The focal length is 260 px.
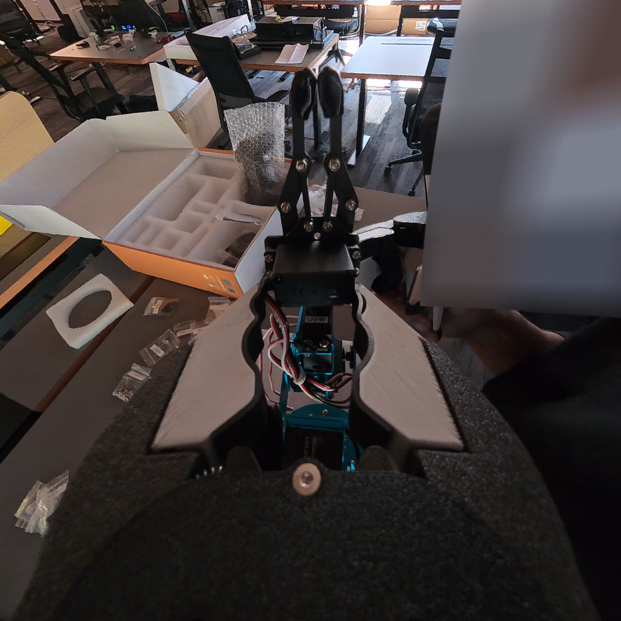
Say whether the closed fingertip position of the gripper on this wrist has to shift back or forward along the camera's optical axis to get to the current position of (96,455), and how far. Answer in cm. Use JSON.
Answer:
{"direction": "back", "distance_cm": 9.4}

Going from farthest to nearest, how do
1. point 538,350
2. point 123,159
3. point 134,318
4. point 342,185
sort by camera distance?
point 123,159 > point 134,318 > point 538,350 > point 342,185

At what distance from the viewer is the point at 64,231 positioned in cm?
52.0

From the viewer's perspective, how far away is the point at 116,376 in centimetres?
43.8

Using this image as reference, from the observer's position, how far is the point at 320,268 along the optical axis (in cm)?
13.1

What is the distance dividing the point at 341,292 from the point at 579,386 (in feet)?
0.74

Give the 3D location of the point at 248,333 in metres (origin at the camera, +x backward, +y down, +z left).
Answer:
(-0.096, 0.009, 0.023)

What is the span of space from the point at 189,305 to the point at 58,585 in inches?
19.71

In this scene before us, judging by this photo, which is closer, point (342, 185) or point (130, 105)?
point (342, 185)

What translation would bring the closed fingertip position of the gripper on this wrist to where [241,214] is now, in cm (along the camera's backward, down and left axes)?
(-37.4, -18.0, 14.0)

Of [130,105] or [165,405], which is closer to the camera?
[165,405]

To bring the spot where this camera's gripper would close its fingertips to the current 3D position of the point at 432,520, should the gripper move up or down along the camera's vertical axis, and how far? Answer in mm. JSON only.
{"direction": "down", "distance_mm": 51}

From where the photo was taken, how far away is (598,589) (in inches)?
5.70

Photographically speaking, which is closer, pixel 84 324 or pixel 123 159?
pixel 84 324

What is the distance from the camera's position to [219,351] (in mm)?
88

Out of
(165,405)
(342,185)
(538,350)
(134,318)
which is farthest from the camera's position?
(134,318)

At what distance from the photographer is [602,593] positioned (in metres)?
0.14

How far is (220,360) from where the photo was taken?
0.276 feet

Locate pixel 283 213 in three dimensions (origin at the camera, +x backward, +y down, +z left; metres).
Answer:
(-0.148, -0.055, 0.016)

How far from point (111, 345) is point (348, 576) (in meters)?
0.56

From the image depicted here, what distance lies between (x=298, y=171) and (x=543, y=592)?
155 mm

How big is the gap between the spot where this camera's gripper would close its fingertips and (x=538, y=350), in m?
0.26

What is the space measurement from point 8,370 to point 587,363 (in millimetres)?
801

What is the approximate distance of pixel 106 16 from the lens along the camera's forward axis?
13.579ft

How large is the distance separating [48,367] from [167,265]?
270 millimetres

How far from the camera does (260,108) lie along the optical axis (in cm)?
51.9

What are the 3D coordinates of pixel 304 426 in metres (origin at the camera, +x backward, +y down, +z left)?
(-0.179, 0.079, 0.004)
